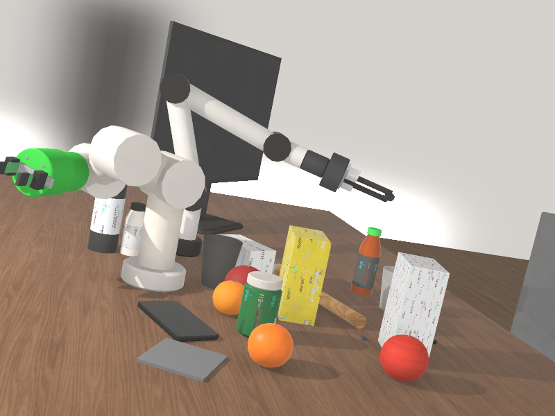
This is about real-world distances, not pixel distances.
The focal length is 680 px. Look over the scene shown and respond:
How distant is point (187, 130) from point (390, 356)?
2.291 ft

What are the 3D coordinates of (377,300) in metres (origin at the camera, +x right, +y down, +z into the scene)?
(0.212, 0.197, 1.458)

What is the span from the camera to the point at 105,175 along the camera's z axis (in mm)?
1195

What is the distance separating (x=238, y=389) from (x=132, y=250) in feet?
1.972

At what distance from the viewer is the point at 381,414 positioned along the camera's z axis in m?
0.899

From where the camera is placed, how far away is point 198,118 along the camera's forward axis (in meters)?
1.724

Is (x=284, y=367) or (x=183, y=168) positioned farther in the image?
(x=183, y=168)

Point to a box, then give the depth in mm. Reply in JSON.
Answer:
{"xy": [414, 299], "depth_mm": 1085}

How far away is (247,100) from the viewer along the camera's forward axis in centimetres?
194.4

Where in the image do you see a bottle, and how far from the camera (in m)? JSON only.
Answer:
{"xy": [132, 229], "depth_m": 1.407}

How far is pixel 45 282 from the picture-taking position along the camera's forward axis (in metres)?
1.150

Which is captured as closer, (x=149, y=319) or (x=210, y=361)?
(x=210, y=361)

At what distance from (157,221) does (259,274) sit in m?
0.236

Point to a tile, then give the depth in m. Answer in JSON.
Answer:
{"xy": [182, 359], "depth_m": 0.937}

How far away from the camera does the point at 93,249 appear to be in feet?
4.589

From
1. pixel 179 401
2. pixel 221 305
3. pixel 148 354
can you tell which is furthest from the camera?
pixel 221 305

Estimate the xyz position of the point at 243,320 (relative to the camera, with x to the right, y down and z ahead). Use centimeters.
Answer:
(-5.3, 17.7, 107.7)

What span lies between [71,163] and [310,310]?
0.480 meters

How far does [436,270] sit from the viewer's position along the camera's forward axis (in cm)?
107.9

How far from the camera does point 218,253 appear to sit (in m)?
1.286

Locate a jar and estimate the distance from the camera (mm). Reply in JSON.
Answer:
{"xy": [259, 301], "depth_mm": 1064}
